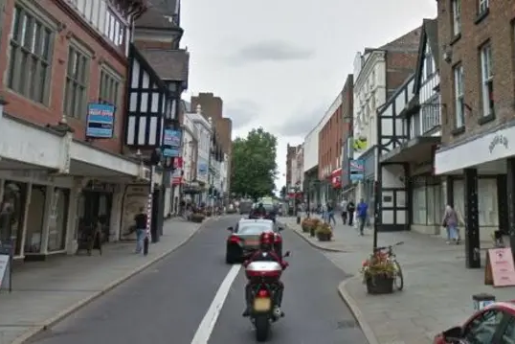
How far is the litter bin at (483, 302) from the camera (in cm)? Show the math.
Opposite edges: (472, 299), (495, 299)
True span ≈ 29.6 cm
Apparent span = 495 − 472 = 23 px
Focal length ≈ 520 px
Depth = focal length × true span / apparent span = 520 × 29.6 / 23 = 669.2 cm
